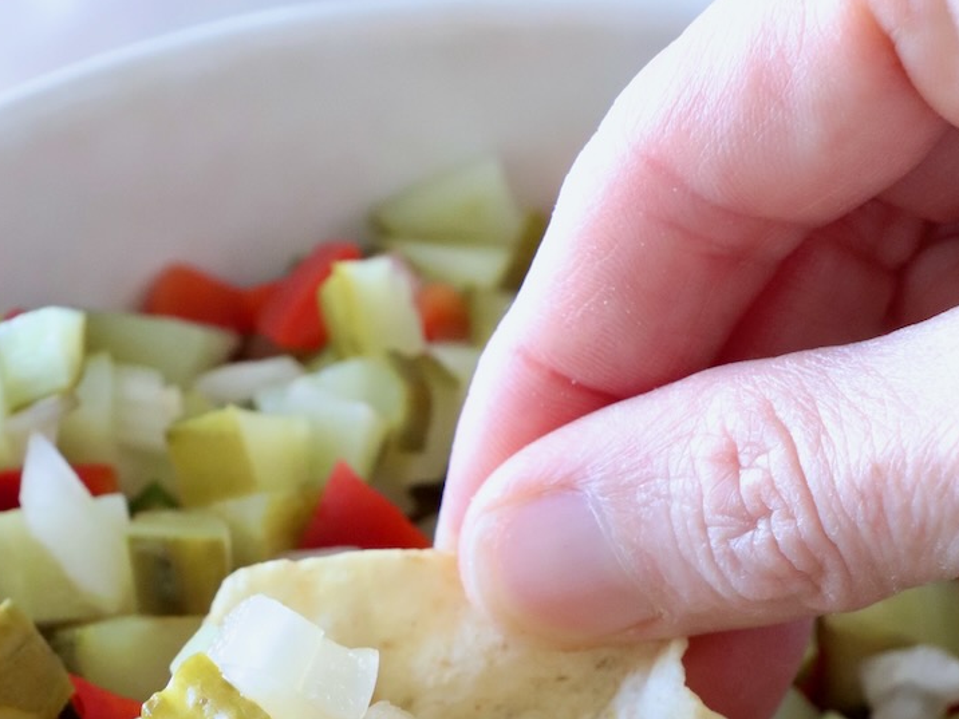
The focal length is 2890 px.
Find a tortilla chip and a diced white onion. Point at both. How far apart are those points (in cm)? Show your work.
Tortilla chip: at (531, 691), depth ≈ 25.3 cm
Diced white onion: at (72, 524), depth ≈ 26.7 cm
Offset in the image plane ≈ 4.4 cm
Depth offset = 26.7 - 25.3 = 1.4 cm
Distance = sqrt(offset in the image plane^2 + depth offset^2) = sqrt(4.4^2 + 1.4^2) = 4.6 cm
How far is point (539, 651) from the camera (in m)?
0.251
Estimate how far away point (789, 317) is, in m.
0.282
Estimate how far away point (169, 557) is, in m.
0.272
